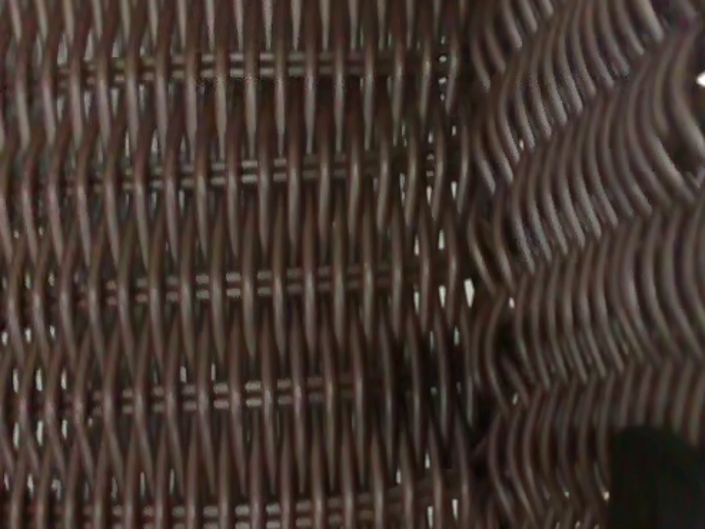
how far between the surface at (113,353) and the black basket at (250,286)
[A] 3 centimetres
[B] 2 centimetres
[A] 3 centimetres
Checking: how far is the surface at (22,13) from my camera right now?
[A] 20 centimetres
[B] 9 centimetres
[A] 20 centimetres
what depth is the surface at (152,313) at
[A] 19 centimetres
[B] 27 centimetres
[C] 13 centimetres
[A] 19 centimetres
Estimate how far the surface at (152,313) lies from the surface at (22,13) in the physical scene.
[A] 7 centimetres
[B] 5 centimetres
[A] 7 centimetres
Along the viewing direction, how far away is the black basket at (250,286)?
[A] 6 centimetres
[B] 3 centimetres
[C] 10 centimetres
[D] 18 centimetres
[D] 18 centimetres
